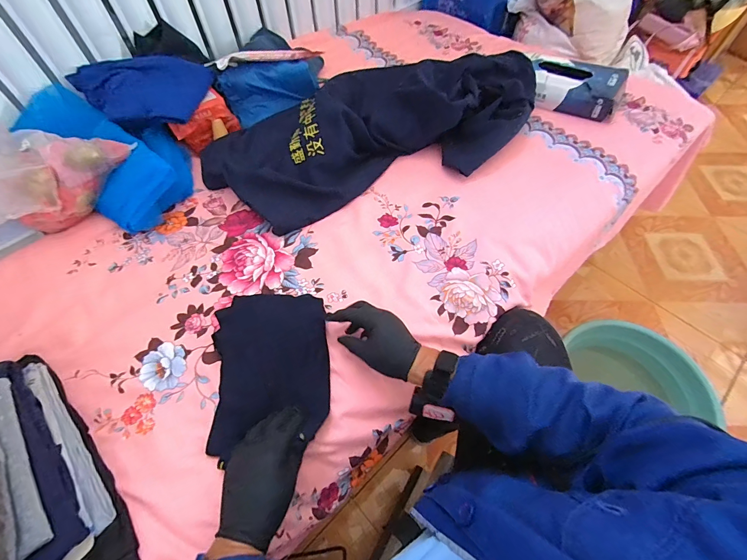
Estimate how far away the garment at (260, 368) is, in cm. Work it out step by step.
Edge pixels: (225, 307), (225, 463)
True span ≈ 21.3 cm
Span in the image = 463 - 307 = 156 px
Focal length ≈ 340 px
Depth = focal length × true span / span in the image = 340 × 21.3 / 156 = 46.4 cm
